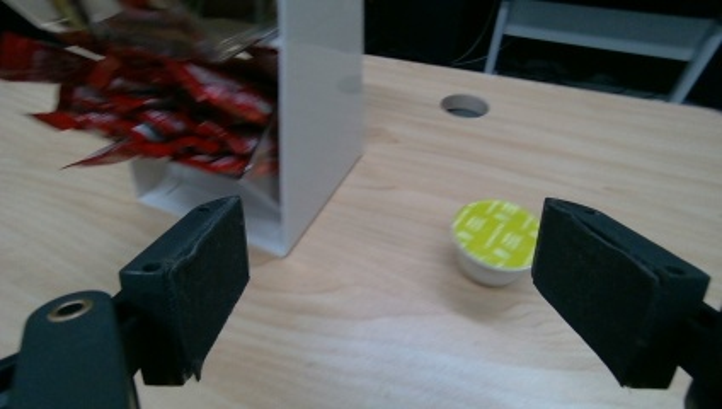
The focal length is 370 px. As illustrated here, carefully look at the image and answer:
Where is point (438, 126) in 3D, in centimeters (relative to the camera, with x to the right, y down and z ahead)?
(7.6, -7.5, 36.1)

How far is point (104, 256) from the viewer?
0.25 metres

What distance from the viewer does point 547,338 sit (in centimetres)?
20.7

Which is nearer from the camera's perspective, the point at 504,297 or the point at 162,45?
the point at 162,45

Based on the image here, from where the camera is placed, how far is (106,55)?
0.17 metres

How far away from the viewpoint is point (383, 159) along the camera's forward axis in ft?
1.06

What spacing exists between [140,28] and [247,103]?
53mm

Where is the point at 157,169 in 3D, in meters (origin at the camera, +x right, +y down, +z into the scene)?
(-0.161, -0.027, 0.292)

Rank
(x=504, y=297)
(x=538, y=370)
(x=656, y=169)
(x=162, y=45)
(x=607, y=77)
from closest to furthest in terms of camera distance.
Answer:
(x=162, y=45)
(x=538, y=370)
(x=504, y=297)
(x=656, y=169)
(x=607, y=77)

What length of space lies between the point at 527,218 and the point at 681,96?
178.4cm

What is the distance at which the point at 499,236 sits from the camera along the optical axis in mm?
212

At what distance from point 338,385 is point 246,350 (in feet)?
0.18

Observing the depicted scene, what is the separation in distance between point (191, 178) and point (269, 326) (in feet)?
0.51

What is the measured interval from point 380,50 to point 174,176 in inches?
66.48

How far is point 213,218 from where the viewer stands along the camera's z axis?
0.270 feet

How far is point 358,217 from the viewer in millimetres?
274

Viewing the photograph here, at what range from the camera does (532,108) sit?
1.265 feet

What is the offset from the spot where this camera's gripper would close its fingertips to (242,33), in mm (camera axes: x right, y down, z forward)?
(-62, -83, 53)

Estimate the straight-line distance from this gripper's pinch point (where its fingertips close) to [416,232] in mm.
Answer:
155

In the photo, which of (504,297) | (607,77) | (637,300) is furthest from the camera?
(607,77)

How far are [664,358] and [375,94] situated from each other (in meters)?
0.37

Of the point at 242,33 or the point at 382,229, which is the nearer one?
the point at 242,33

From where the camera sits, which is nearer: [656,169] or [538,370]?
[538,370]

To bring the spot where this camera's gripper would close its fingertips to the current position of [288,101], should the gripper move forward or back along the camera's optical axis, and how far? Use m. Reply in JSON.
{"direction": "forward", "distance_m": 0.085}

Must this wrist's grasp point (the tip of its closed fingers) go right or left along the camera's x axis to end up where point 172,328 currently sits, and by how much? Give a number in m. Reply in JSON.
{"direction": "left", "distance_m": 0.042}

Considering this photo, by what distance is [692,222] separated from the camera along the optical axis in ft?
0.88

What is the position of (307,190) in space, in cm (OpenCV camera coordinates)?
(-3.5, -0.9, 24.9)
